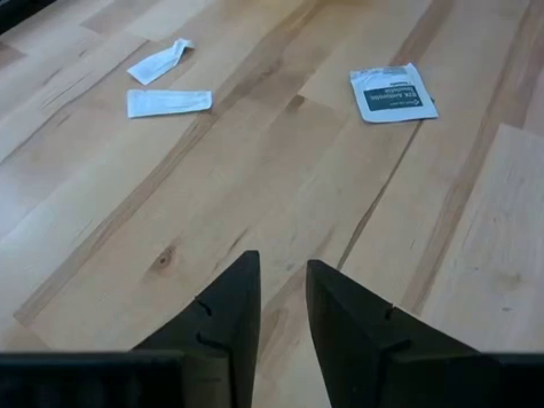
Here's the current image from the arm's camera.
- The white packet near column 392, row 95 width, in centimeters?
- 5.0 cm
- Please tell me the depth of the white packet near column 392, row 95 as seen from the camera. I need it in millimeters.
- 260 mm
